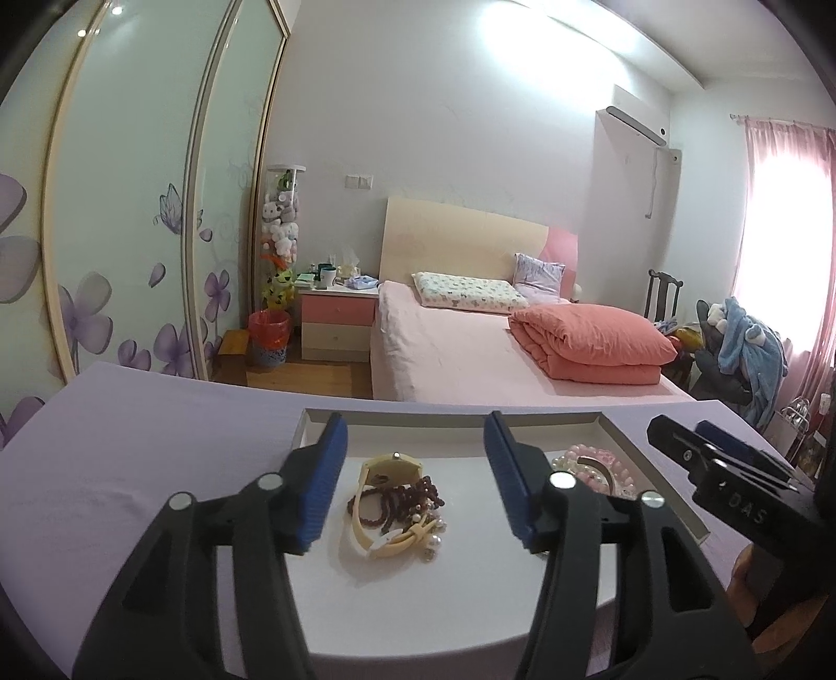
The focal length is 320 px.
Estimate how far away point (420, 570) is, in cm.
17.2
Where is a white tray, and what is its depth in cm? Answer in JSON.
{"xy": [402, 605], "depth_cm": 14.6}
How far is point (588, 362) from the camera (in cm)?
111.1
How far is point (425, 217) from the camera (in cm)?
199.0
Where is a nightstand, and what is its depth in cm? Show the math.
Location: (338, 315)
Endpoints: (336, 361), (338, 285)
Size in pixels = √((338 − 336)² + (361 − 285)²) = 76 px
Physical size ≈ 46.6 cm
Distance = focal length × physical size ÷ size in pixels = 320 × 46.6 ÷ 76 = 196.2 cm
